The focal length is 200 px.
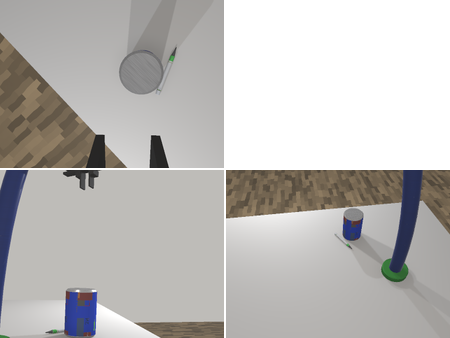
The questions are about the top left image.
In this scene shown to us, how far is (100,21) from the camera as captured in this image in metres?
0.43

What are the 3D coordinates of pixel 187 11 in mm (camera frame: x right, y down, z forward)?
(154, -148, 399)

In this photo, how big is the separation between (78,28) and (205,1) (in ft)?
0.89

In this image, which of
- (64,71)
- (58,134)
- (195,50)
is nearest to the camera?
(195,50)

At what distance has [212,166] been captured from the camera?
445 millimetres

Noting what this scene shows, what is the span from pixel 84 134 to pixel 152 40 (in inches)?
42.33

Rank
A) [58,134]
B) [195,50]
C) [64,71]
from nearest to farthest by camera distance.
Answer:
[195,50] → [64,71] → [58,134]

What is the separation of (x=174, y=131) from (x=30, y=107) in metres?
1.18

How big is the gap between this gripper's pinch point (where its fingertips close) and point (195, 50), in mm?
371

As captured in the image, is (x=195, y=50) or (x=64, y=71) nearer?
(x=195, y=50)

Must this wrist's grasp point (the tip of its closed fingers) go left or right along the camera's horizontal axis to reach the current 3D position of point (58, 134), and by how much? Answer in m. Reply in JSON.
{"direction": "left", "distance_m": 0.369}

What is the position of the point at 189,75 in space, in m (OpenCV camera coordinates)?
(0.166, -0.019, 0.420)

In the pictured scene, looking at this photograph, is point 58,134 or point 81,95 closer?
point 81,95

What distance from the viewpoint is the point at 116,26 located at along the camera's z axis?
429 mm

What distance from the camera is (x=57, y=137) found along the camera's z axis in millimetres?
1404

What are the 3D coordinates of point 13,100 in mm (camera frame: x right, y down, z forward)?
(-662, 109, 1411)

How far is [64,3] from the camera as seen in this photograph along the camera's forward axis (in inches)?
17.36

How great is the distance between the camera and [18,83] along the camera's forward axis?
54.45 inches

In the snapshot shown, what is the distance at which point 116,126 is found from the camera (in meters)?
0.47

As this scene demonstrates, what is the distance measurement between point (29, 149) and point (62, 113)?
0.38m

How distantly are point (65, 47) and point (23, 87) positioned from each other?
1.05 metres

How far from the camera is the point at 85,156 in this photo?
1.39 metres

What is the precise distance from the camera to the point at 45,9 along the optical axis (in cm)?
45.0

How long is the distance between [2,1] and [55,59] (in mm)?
172

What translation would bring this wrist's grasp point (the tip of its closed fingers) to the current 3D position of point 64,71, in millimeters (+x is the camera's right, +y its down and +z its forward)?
(-114, -60, 374)
